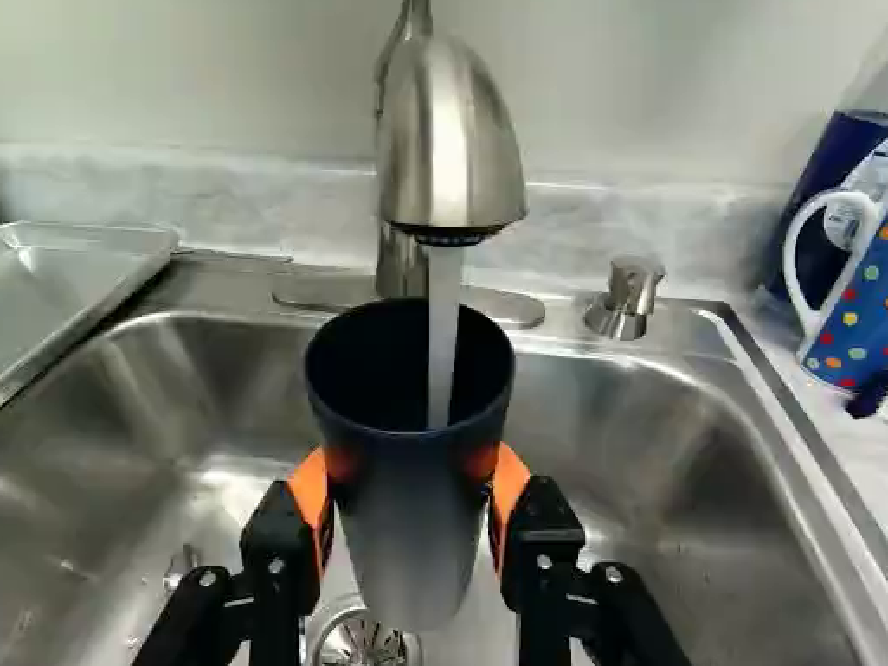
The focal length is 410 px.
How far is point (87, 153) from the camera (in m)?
0.440
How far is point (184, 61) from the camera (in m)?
0.382
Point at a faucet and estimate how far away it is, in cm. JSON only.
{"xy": [450, 182], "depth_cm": 12.7}
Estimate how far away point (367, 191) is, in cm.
41.8
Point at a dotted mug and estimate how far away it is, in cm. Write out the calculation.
Position in the image: (878, 319)
Edges: (863, 194), (863, 381)
Span in pixels = 381 − 194 = 187 px
Real span ≈ 13.5 cm
Distance = focal length × real span ÷ span in pixels = 410 × 13.5 ÷ 187 = 29.6 cm
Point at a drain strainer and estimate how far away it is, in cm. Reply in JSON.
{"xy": [362, 665], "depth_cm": 38.0}
